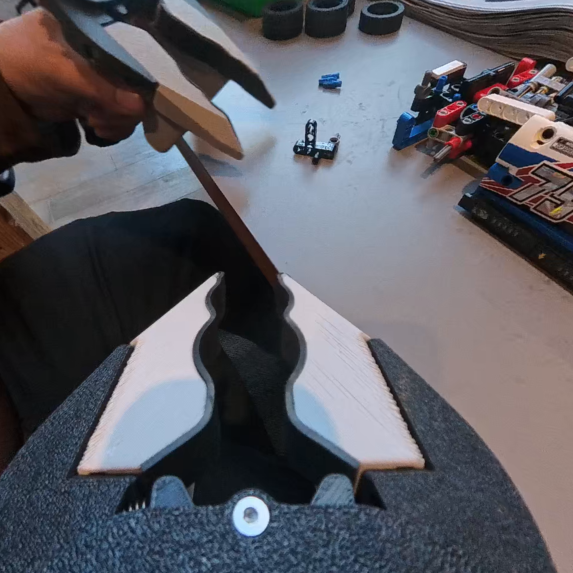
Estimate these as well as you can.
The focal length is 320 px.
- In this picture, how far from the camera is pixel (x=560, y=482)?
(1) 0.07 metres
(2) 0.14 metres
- (2)
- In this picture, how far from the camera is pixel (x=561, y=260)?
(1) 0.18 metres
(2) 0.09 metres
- (1)
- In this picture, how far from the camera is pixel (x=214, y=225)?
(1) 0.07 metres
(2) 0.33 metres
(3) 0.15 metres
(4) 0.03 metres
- (2)
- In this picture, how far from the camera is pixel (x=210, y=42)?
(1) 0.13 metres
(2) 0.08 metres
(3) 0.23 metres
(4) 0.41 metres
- (3)
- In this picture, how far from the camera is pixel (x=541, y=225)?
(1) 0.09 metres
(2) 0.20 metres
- (2)
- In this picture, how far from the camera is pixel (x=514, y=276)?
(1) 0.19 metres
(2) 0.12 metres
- (1)
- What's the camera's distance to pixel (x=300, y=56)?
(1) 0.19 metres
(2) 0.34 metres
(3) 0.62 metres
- (2)
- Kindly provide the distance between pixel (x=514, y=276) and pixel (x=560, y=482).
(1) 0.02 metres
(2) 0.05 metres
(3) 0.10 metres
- (3)
